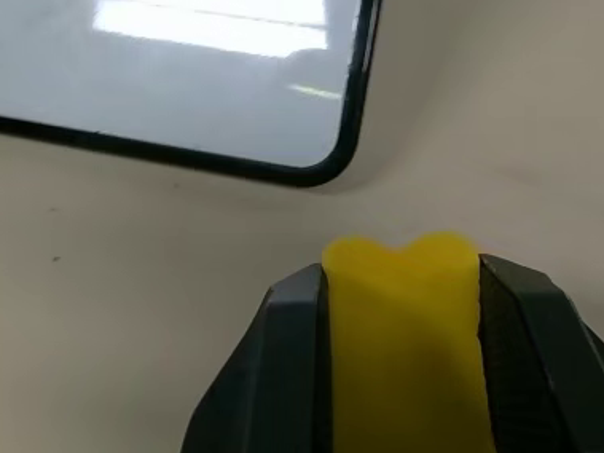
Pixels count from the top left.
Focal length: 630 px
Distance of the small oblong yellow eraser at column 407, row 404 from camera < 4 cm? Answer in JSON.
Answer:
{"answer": false}
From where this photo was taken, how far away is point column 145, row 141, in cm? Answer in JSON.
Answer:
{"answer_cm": 13}
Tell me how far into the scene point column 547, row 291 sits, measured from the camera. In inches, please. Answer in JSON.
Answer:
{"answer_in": 3}
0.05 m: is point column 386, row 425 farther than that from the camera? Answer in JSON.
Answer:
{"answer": true}
